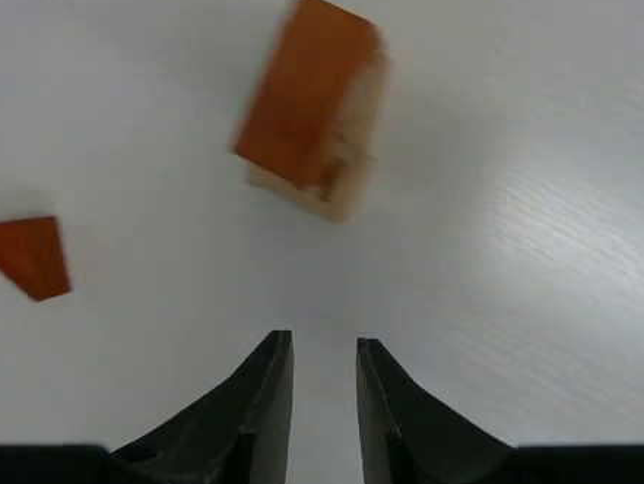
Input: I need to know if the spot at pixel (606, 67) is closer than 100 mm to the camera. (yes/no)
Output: No
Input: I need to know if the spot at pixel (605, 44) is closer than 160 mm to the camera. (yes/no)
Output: No
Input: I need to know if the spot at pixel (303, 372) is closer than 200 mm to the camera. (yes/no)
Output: No
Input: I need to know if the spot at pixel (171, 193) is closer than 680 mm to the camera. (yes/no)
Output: Yes
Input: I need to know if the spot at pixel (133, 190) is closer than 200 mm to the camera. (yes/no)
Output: No
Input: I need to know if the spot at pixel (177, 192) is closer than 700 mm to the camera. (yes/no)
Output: Yes
